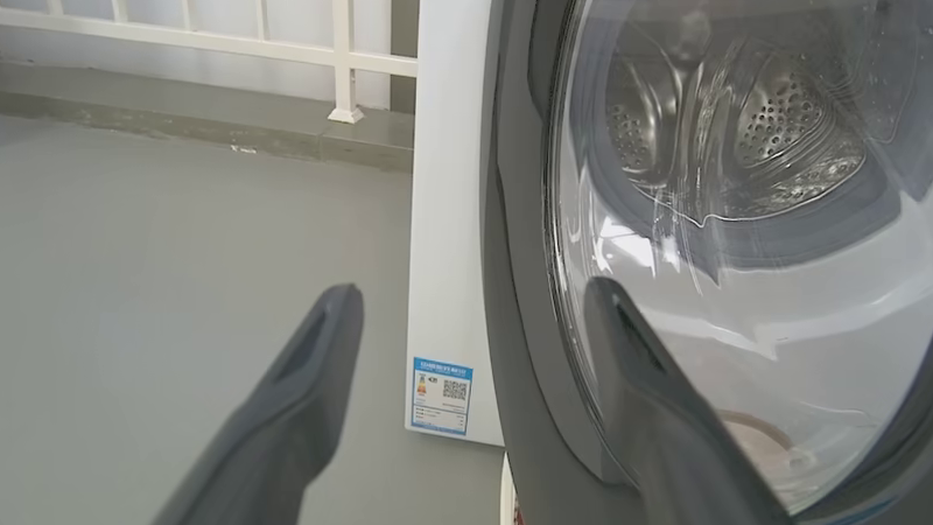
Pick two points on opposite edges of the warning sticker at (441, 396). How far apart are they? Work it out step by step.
Physical span ≈ 6.3 cm
Edge pixels: (411, 393), (468, 399)
Apparent span = √((468 - 411)² + (399 - 393)²) = 57 px
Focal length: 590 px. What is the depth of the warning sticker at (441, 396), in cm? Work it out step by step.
Distance from the camera = focal length · physical span / apparent span = 590 · 6.3 / 57 = 65.2 cm
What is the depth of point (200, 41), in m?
1.324
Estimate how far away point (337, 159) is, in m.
1.312
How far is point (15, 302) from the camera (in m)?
0.848
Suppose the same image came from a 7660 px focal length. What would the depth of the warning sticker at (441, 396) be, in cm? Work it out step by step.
Distance from the camera = focal length · physical span / apparent span = 7660 · 6.3 / 57 = 846.6 cm
